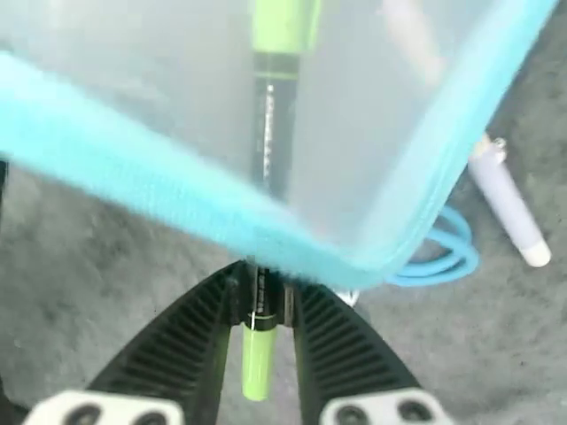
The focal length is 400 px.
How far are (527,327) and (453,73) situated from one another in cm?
14.7

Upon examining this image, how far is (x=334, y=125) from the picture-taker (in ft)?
0.573

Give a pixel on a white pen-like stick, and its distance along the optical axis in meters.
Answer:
(507, 202), 0.188 meters

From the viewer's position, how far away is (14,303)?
22.1cm

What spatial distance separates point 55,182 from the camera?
0.191 m

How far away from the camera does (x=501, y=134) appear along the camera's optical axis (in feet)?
0.589

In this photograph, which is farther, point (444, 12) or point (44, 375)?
point (44, 375)

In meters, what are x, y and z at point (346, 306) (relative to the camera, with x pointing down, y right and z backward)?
(0.026, 0.016, -0.112)

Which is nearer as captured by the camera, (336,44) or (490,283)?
(336,44)

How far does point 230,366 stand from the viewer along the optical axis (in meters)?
0.235

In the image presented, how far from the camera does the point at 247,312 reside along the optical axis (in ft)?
0.417

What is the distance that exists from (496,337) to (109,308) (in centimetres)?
21.6

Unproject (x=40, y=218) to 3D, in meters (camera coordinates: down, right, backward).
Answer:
(0.003, -0.125, -0.199)

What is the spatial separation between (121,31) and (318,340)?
138mm

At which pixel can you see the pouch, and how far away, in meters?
[160, 80], 0.165 meters

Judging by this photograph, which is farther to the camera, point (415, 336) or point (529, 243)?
point (415, 336)

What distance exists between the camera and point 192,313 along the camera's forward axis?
10.5 cm

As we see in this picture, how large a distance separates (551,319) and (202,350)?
20.8 centimetres

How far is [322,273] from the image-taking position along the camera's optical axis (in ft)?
0.415
